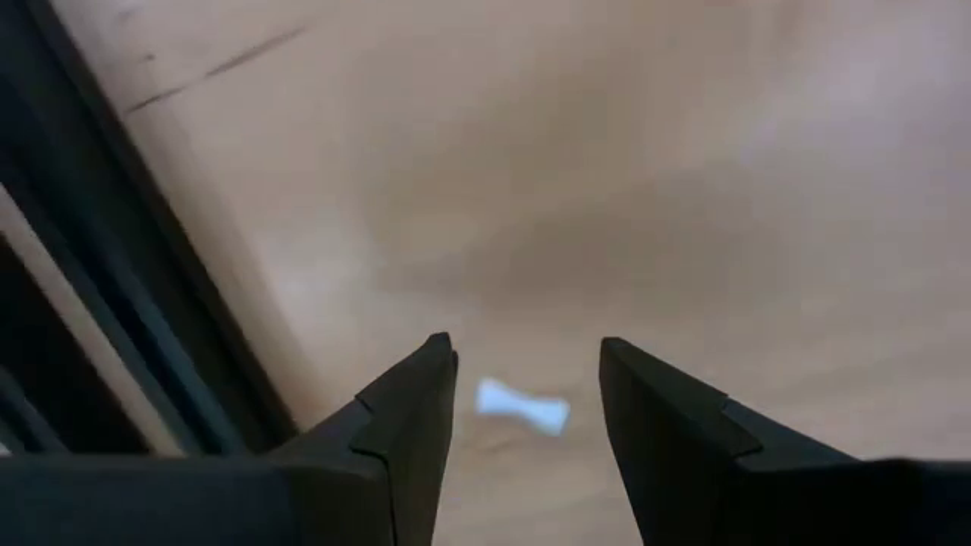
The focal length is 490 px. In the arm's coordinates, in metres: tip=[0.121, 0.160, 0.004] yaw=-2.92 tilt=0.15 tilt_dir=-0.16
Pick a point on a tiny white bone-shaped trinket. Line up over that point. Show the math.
Tiny white bone-shaped trinket: at (524, 405)
Going straight down, the gripper lands at: (537, 332)
Offset right in the image ≈ -0.003 m
Offset up in the image ≈ -0.022 m
Image right, in the arm's axes = (cos(yaw), sin(yaw)) = (cos(-2.92), sin(-2.92)) = (-0.976, -0.220)
Image up, in the arm's axes = (-sin(yaw), cos(yaw)) = (0.220, -0.976)
Move = offset right × image right + offset up × image up = -0.003 × (-0.976, -0.220) + (-0.022) × (0.220, -0.976) = (-0.002, 0.022) m
Target = tip + move = (0.121, 0.160) + (-0.002, 0.022) = (0.119, 0.182) m
Distance to move = √((-0.002)² + 0.022²) = 0.022 m
Lined up before moving (within 0.02 m)? 0.022 ≥ 0.02, so no
